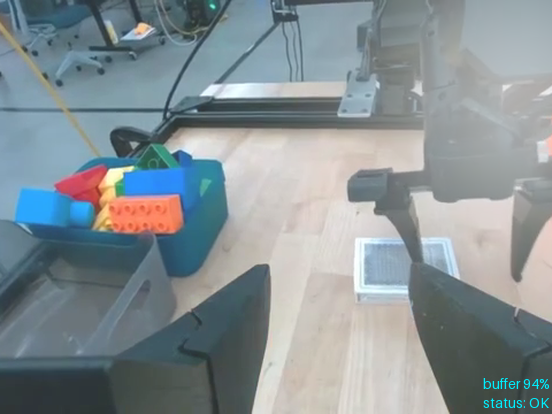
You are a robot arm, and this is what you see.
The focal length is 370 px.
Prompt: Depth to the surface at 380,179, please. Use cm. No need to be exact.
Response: 30

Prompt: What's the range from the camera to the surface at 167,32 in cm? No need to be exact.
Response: 421

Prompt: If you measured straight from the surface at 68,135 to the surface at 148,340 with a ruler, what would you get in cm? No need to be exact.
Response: 315

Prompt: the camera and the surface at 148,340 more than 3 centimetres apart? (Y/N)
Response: Y

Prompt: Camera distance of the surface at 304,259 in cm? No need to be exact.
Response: 38

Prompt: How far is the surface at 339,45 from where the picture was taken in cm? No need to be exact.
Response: 320

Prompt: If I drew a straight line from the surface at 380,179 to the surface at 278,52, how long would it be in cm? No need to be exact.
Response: 335

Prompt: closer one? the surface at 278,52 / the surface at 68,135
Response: surface at 68,135

